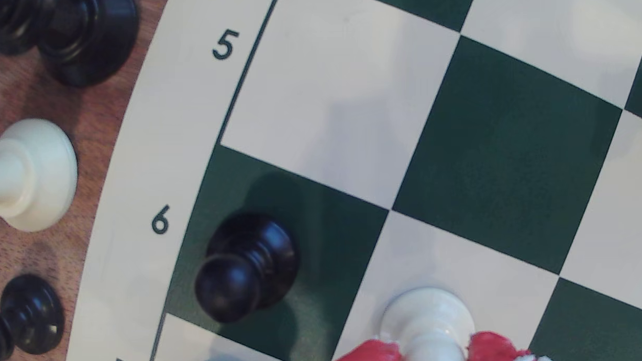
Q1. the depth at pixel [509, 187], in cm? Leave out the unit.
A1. 12.4

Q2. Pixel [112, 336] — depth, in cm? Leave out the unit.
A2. 13.3

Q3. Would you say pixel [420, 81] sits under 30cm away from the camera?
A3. Yes.

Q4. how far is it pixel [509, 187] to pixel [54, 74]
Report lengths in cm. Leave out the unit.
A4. 9.9

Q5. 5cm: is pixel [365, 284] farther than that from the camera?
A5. Yes.

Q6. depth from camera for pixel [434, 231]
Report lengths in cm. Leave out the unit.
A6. 12.6

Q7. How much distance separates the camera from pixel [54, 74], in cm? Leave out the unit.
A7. 12.4

